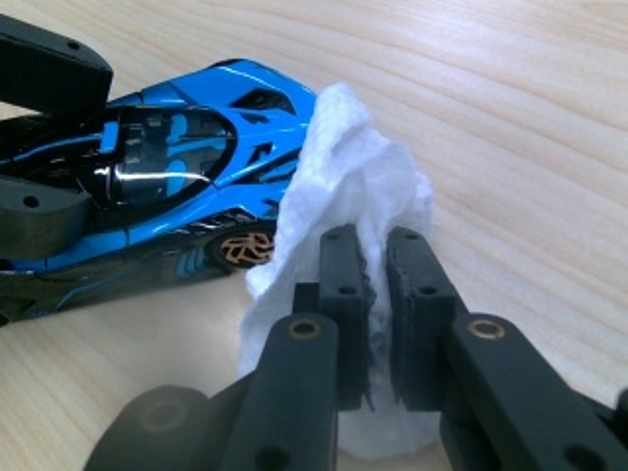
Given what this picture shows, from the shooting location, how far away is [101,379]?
4.76 inches

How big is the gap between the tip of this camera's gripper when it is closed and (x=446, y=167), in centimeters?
4.4

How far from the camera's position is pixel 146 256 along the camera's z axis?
11.4cm

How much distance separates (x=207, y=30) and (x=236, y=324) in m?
0.14

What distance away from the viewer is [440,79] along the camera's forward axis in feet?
0.49

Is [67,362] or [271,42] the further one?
[271,42]

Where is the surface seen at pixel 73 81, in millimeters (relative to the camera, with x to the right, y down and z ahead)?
(-70, -45, 126)

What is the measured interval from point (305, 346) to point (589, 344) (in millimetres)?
78

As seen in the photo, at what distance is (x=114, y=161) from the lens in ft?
0.38

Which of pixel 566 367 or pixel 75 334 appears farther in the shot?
pixel 75 334

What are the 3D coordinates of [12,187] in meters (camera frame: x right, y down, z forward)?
(-0.065, -0.010, 0.094)

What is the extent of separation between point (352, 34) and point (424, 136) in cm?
6.4

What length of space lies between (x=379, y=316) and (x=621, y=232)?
0.08 m

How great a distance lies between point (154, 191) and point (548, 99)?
0.415 ft

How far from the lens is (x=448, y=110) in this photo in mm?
143

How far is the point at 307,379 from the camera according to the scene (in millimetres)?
53

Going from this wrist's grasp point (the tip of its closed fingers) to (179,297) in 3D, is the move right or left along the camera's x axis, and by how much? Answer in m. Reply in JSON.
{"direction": "left", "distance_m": 0.053}

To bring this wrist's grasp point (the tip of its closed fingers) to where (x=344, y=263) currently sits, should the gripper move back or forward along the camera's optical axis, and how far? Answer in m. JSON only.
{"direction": "back", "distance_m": 0.040}

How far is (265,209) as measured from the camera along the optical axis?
109 millimetres

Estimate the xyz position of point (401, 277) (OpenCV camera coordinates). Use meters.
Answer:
(0.014, 0.007, 0.070)

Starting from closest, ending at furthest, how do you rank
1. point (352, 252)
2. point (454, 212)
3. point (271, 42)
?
point (352, 252), point (454, 212), point (271, 42)

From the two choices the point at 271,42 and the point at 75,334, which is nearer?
the point at 75,334

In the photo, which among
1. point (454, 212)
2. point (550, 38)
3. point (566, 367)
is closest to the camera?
point (566, 367)

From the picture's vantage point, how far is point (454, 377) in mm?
66

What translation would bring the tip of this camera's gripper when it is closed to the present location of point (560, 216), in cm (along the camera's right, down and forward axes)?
(5.5, -1.2, 0.3)

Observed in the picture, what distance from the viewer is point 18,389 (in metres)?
0.12

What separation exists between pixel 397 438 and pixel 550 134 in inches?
4.03
